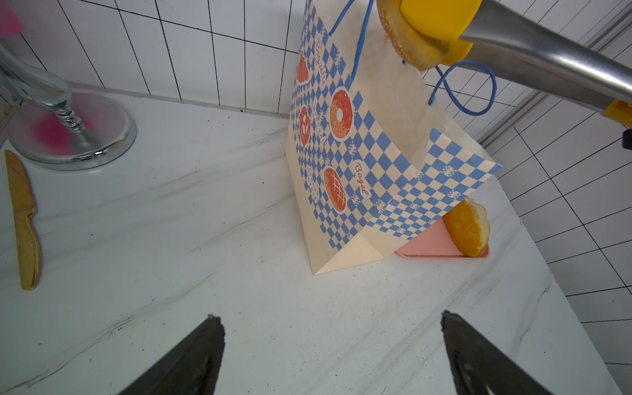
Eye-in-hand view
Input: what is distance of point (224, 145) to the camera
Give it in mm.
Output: 450 mm
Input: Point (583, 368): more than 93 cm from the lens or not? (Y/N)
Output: N
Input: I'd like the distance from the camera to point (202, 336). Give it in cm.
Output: 8.6 cm
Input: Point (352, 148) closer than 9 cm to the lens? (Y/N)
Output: N
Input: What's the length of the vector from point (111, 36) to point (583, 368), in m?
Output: 1.113 m
